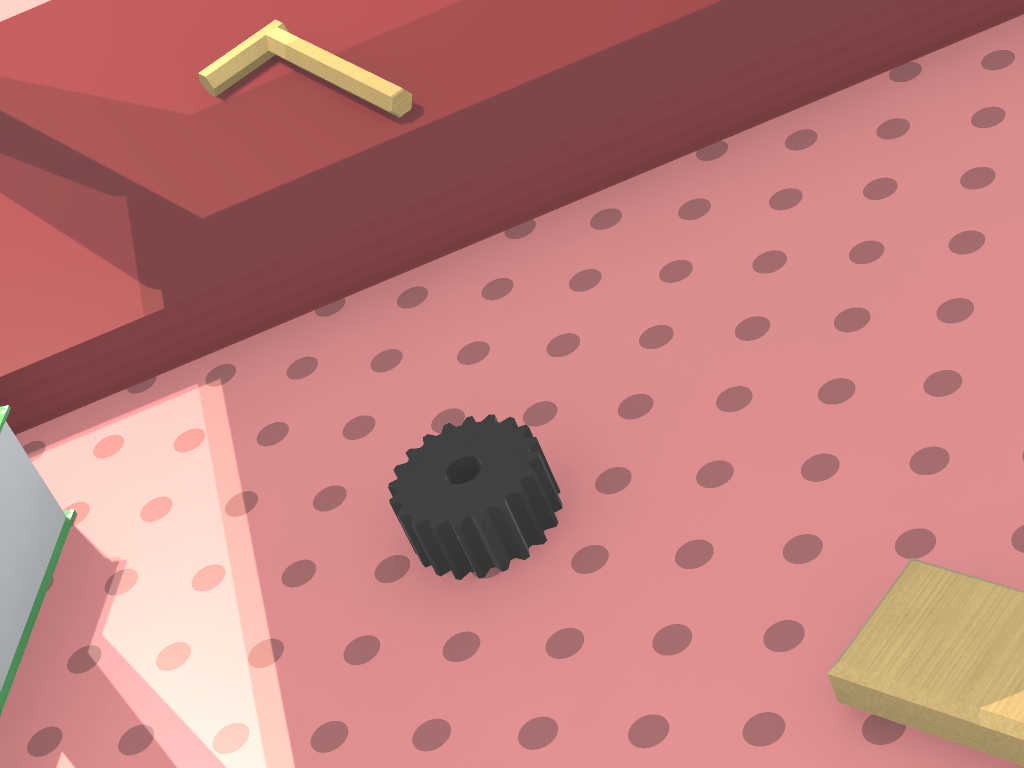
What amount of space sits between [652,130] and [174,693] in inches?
7.13

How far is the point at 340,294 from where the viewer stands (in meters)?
0.578

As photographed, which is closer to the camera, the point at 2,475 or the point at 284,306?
the point at 2,475

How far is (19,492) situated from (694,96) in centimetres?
18.4

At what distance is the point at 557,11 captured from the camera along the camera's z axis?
61.2cm

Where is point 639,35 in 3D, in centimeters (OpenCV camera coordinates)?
(3.2, -8.7, 59.0)

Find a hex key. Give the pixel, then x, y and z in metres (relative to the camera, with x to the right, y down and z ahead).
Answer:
(306,60), at (-0.055, -0.086, 0.625)

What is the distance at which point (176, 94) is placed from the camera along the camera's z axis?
0.647m

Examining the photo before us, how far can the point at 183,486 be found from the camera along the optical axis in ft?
1.783

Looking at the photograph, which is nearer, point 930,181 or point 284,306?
point 930,181

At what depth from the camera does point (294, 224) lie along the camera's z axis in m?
0.578

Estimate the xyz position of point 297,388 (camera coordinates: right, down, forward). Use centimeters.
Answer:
(-5.1, 0.1, 55.7)

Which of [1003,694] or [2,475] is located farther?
[2,475]

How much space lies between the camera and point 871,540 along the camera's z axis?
458 millimetres

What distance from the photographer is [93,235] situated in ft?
1.987

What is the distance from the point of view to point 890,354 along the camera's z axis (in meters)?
0.496

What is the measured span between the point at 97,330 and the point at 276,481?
7.0 centimetres

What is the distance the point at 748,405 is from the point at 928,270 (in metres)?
0.052
